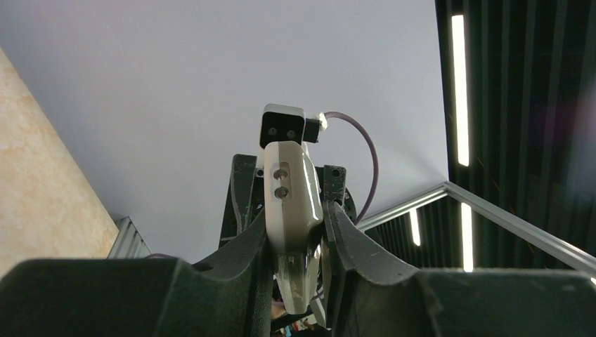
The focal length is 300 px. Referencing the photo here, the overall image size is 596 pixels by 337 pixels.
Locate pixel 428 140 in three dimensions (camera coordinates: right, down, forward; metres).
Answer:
(0.391, -0.089, 0.945)

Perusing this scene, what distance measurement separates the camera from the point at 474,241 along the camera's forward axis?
9.315 feet

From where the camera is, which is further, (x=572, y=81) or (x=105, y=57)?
(x=572, y=81)

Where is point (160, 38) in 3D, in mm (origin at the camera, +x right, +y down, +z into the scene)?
(-305, -278, 646)

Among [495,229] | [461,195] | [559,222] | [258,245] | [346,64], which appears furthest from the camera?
[495,229]

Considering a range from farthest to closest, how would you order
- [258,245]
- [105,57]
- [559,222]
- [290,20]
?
[559,222] → [290,20] → [105,57] → [258,245]

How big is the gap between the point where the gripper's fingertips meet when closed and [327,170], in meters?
0.131

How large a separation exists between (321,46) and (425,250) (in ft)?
13.069

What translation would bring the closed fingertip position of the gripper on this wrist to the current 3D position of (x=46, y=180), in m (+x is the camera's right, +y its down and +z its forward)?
(-0.437, 0.002, 0.361)

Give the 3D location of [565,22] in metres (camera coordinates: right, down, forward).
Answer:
(1.417, -0.791, 1.623)

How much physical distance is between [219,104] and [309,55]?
0.825 feet

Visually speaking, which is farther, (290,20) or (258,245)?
(290,20)

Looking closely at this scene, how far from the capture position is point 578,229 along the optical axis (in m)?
1.921

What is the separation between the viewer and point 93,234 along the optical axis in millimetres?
591

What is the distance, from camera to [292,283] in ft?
0.384

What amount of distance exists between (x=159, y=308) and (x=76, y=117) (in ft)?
2.580

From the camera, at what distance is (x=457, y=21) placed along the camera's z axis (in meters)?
2.214

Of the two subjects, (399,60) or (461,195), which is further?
(461,195)

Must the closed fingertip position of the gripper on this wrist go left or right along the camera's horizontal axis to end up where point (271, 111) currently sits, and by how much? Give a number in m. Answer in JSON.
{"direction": "left", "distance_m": 0.030}

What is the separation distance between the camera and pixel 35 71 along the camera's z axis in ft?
1.962

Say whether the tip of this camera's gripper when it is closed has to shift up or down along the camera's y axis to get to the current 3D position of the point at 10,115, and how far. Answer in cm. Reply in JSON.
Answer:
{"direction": "up", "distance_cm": 10.5}

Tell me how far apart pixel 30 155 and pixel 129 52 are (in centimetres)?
27.8

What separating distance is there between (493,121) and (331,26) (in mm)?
1987

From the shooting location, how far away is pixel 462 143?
99.31 inches

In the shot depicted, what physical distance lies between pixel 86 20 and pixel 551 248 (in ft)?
3.772

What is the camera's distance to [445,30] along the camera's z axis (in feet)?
7.719

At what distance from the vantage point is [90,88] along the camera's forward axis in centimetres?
63.8
